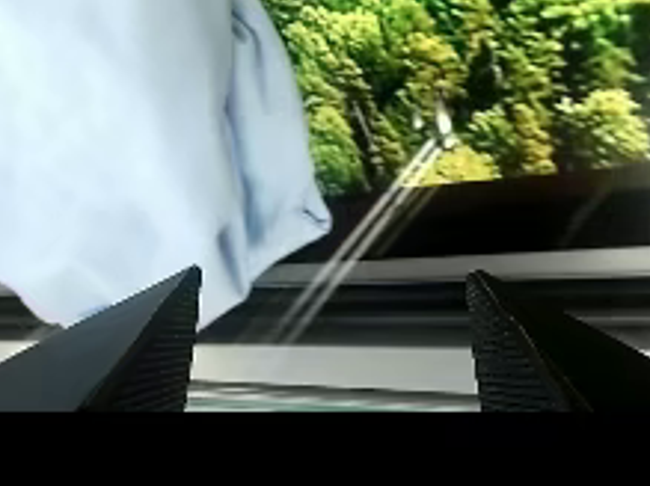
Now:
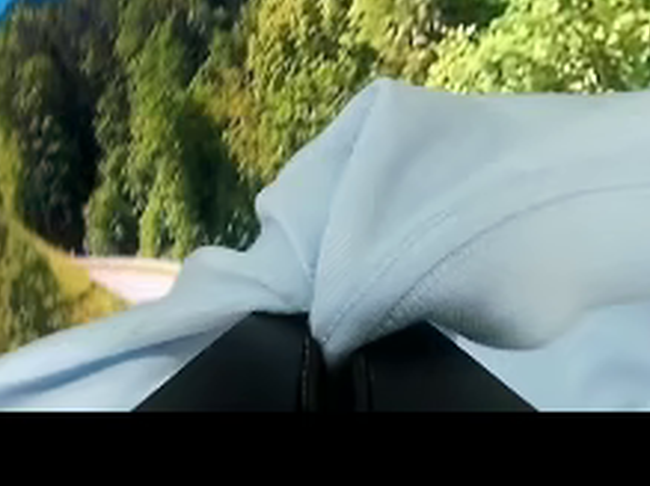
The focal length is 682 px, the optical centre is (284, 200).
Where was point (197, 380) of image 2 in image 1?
on the gripper
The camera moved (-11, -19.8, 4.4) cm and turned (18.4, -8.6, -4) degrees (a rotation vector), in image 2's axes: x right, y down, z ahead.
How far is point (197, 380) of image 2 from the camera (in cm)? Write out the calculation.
Same point in image 1: it moves with the camera, so can't triangulate
Depth by eye ≈ 11.1 cm
